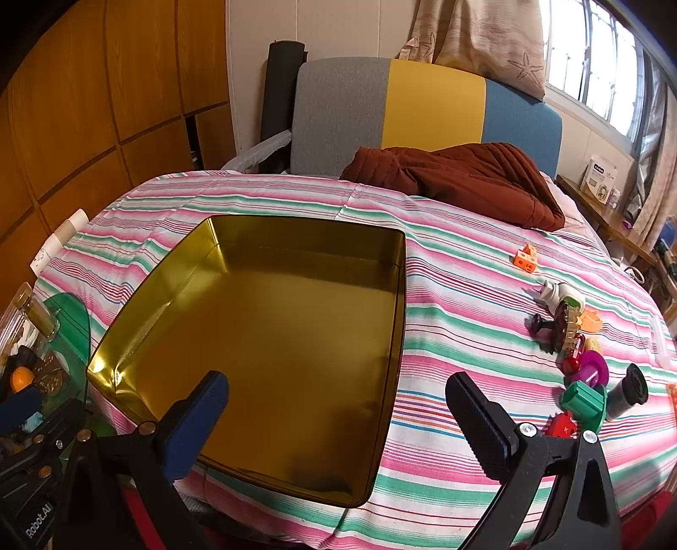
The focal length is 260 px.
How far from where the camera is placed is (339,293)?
0.291m

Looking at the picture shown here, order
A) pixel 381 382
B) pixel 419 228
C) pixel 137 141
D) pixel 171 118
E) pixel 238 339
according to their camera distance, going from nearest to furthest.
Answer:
1. pixel 381 382
2. pixel 238 339
3. pixel 419 228
4. pixel 137 141
5. pixel 171 118

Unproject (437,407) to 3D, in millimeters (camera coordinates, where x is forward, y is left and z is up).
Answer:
(194, -85, -95)

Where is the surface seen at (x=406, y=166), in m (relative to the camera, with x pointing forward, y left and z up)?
(0.486, -0.147, 0.273)

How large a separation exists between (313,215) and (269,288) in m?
0.168

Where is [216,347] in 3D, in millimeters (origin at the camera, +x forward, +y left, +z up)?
(241, 123, -53)

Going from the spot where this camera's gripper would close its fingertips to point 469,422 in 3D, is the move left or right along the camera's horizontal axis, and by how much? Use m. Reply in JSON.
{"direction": "right", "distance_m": 0.049}

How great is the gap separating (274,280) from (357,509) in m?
0.256

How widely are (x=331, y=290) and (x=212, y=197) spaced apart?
37.4 centimetres

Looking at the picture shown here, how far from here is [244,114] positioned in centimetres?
112.6

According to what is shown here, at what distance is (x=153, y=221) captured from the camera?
0.432 m

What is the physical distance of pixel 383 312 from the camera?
27.2 cm

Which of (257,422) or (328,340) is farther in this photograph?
(328,340)

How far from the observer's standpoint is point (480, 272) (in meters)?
0.327

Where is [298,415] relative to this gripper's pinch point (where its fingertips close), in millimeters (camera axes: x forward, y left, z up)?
(70, 33, -63)

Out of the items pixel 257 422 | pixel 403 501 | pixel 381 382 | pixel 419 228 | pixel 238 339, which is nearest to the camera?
pixel 403 501

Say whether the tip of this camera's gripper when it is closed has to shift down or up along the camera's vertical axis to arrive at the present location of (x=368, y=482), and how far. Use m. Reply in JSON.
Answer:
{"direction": "down", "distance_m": 0.068}

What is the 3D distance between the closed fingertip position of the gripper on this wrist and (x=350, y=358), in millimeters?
109

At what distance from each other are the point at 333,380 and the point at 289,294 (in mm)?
114

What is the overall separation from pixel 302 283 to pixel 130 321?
209 millimetres

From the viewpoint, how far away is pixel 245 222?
1.067 feet

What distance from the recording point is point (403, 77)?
2.253 ft

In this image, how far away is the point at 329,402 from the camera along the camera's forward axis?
0.680 feet

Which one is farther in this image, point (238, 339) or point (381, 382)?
point (238, 339)

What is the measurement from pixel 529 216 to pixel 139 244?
29.77 inches

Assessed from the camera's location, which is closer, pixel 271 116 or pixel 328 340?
pixel 328 340

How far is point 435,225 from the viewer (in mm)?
398
